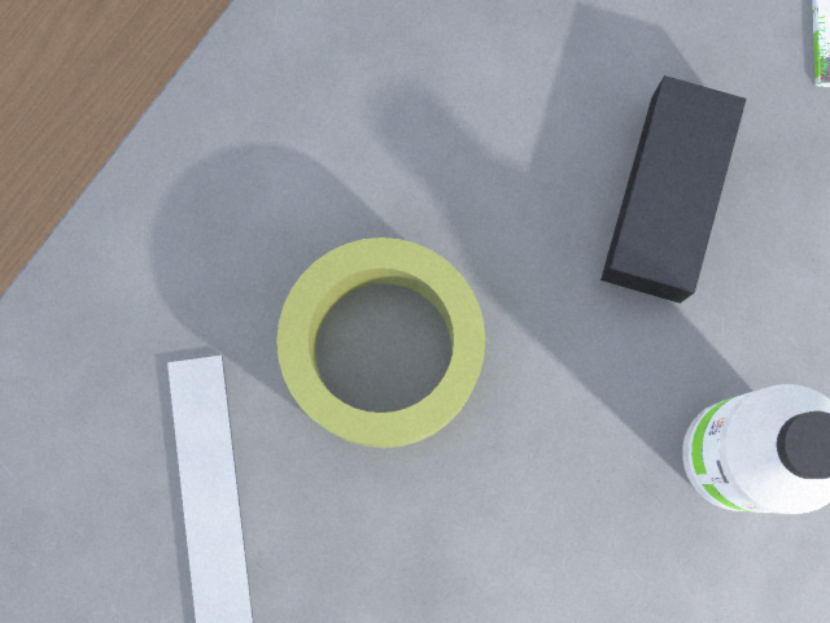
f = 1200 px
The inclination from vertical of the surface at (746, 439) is 33 degrees.
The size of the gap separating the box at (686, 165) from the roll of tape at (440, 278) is 7.4 cm.
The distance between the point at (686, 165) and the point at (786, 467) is 18.7 cm.
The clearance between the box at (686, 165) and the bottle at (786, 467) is 5.9 cm.
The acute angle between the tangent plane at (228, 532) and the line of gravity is 90 degrees.
